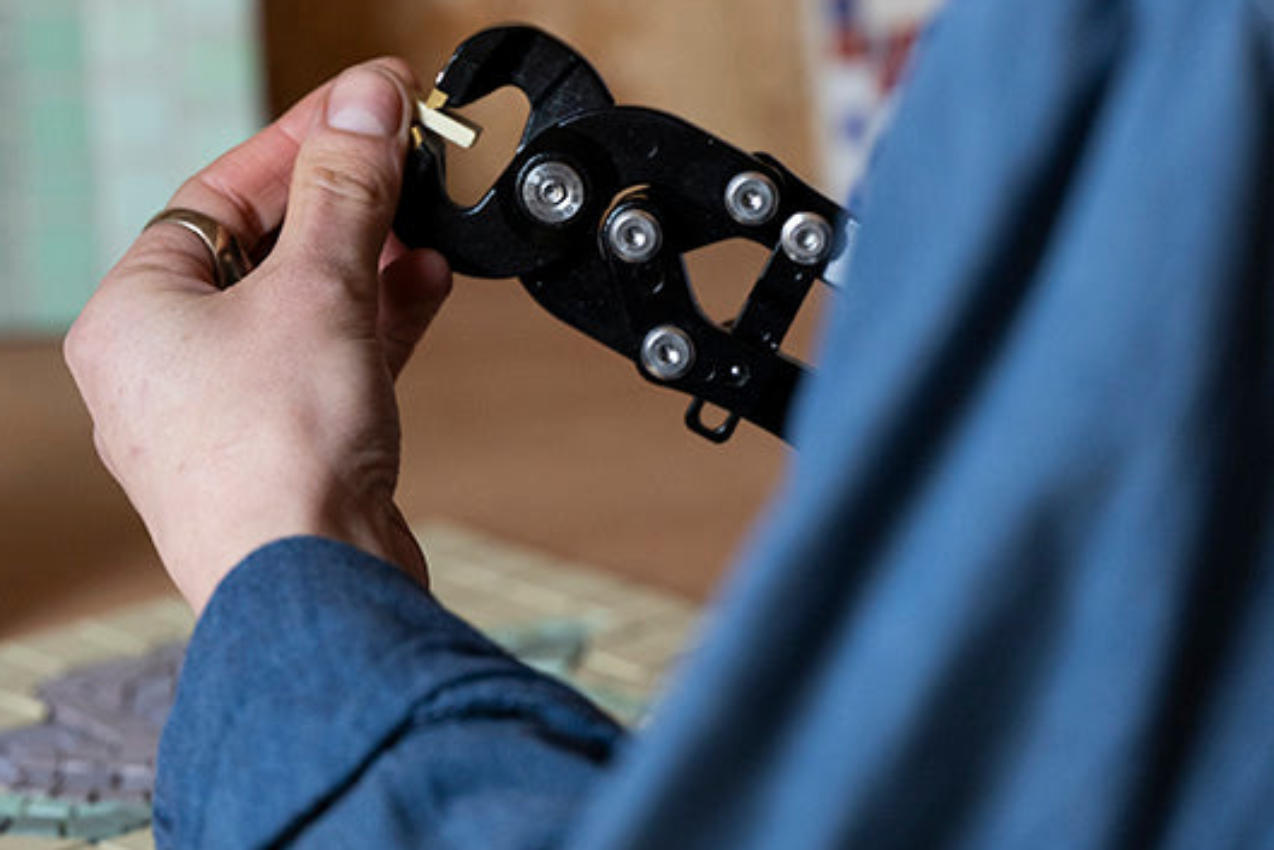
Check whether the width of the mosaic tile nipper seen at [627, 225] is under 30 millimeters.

no

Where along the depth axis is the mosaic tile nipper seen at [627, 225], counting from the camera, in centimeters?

95.3 centimeters

